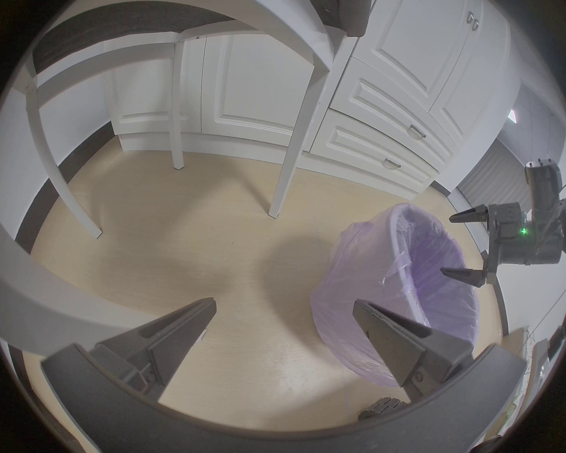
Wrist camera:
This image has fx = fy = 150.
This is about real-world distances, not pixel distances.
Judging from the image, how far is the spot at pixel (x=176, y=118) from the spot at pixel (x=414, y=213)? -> Roughly 0.589 metres.
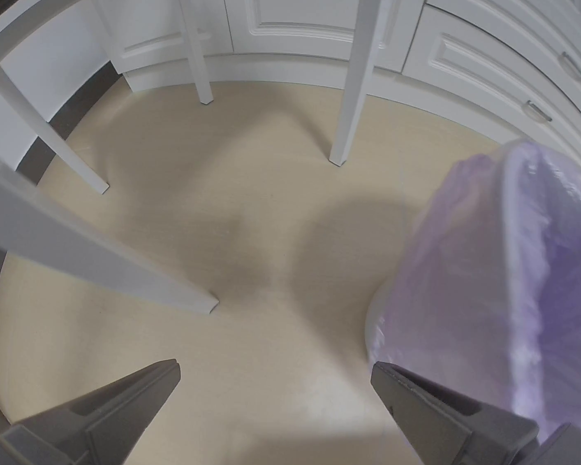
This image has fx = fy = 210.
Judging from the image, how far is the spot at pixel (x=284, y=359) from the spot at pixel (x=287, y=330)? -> Roughly 0.039 metres.
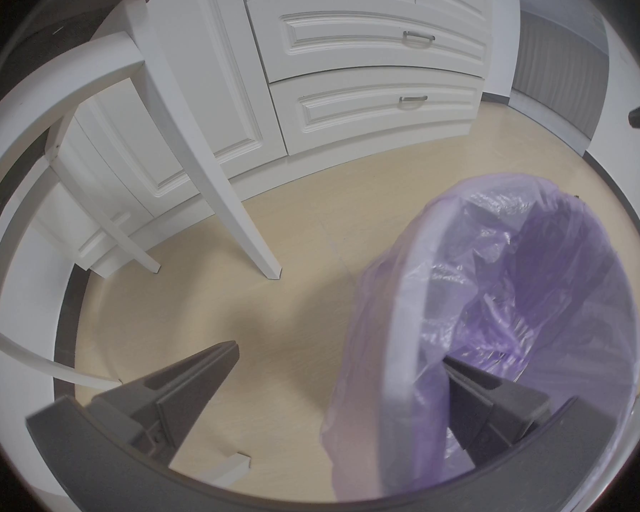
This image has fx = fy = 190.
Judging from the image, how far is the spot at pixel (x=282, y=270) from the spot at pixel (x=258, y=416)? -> Roughly 0.256 metres.
